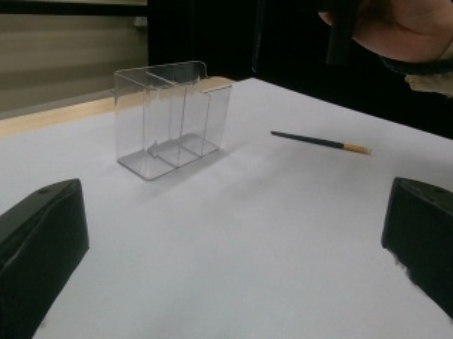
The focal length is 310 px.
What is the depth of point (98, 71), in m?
1.658
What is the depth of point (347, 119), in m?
0.569
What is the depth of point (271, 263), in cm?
24.7
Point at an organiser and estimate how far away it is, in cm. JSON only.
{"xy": [171, 102], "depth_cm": 29.7}
